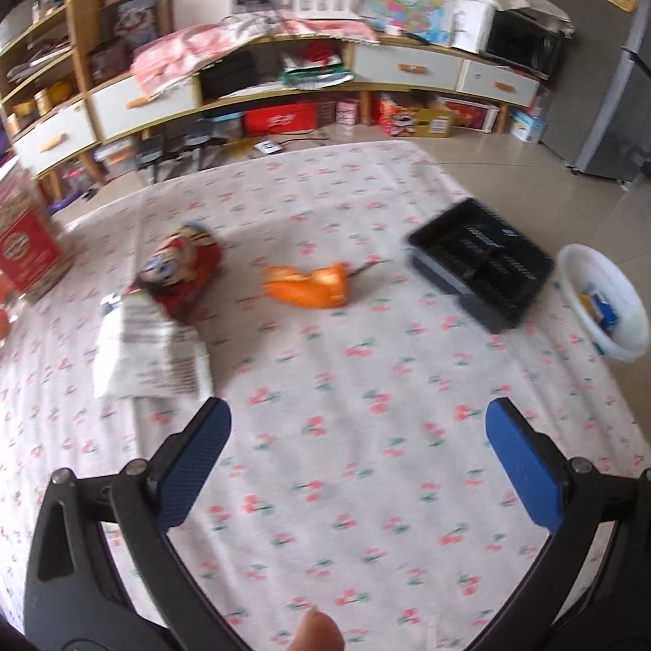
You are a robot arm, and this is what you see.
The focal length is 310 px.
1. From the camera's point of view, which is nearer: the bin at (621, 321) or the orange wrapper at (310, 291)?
The orange wrapper sits closer.
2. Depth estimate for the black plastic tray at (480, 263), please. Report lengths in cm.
25.0 cm, roughly.
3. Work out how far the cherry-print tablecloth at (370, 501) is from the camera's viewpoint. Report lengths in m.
Maybe 0.170 m.
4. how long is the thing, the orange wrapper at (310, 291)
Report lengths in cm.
I'd guess 6.8 cm.
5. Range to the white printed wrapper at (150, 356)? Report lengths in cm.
17.5 cm.
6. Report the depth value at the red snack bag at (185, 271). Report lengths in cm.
20.4 cm or so.
